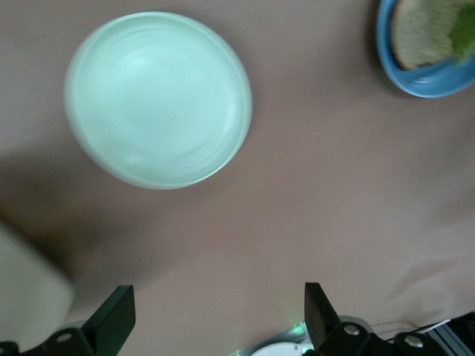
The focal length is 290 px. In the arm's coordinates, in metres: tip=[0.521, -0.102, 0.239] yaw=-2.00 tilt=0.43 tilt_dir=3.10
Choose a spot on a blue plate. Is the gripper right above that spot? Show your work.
Blue plate: pixel (423, 81)
Spot straight below the gripper: (199, 145)
Offset right in the picture ≈ 0.311 m
Offset up in the picture ≈ 0.064 m
Picture right, in the arm's axes = (cos(yaw), sin(yaw)) = (cos(-2.00), sin(-2.00)) = (-0.416, -0.909)
Picture up, in the arm's axes = (-sin(yaw), cos(yaw)) = (0.909, -0.416)
Move = offset right × picture right + offset up × picture up = 0.311 × (-0.416, -0.909) + 0.064 × (0.909, -0.416) = (-0.071, -0.309) m
New position = tip + move = (0.521, -0.102) + (-0.071, -0.309) = (0.450, -0.411) m
Distance to move = √((-0.071)² + (-0.309)²) = 0.317 m
Lined up (within 0.02 m)? 0.317 ≥ 0.02, so no
